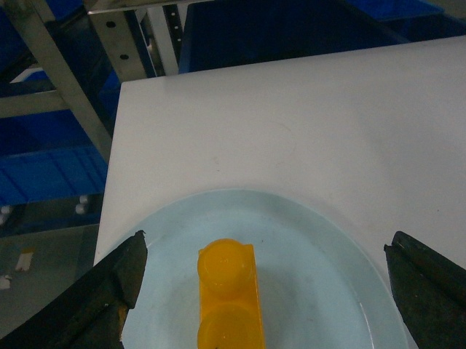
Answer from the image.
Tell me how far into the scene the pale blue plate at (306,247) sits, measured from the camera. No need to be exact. 199 mm
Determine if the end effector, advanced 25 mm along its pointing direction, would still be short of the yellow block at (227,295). no
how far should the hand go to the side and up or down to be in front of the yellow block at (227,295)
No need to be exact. 14 mm to the left, 44 mm down
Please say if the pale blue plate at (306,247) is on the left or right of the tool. right
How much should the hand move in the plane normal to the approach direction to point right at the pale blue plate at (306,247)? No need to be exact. 38 mm to the right, 70 mm down
